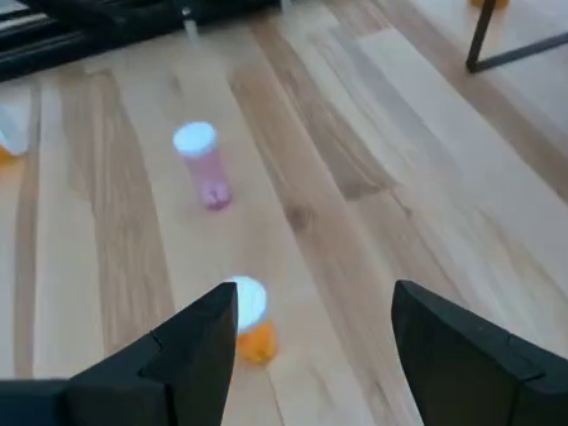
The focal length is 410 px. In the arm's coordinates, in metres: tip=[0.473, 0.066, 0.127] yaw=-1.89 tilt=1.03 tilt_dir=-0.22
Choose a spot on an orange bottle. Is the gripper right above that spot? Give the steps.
Orange bottle: pixel (247, 320)
Going straight down, the gripper lands at: (339, 418)
Gap right in the image ≈ -0.035 m
Gap up in the image ≈ 0.027 m
Image right, in the arm's axes = (cos(yaw), sin(yaw)) = (cos(-1.89), sin(-1.89)) = (-0.314, -0.949)
Image up, in the arm's axes = (-sin(yaw), cos(yaw)) = (0.949, -0.314)
Move = gap right × image right + gap up × image up = -0.035 × (-0.314, -0.949) + 0.027 × (0.949, -0.314) = (0.037, 0.025) m
New position = tip + move = (0.473, 0.066) + (0.037, 0.025) = (0.510, 0.091) m
Distance to move = √(0.037² + 0.025²) = 0.045 m
Lined up (within 0.02 m)? 0.045 ≥ 0.02, so no
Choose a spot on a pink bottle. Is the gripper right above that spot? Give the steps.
Pink bottle: pixel (200, 159)
Going straight down, the gripper lands at: (339, 418)
Gap right in the image ≈ -0.071 m
Gap up in the image ≈ 0.139 m
Image right, in the arm's axes = (cos(yaw), sin(yaw)) = (cos(-1.89), sin(-1.89)) = (-0.314, -0.949)
Image up, in the arm's axes = (-sin(yaw), cos(yaw)) = (0.949, -0.314)
Move = gap right × image right + gap up × image up = -0.071 × (-0.314, -0.949) + 0.139 × (0.949, -0.314) = (0.154, 0.024) m
New position = tip + move = (0.473, 0.066) + (0.154, 0.024) = (0.627, 0.090) m
Distance to move = √(0.154² + 0.024²) = 0.156 m
Lined up (within 0.02 m)? 0.156 ≥ 0.02, so no
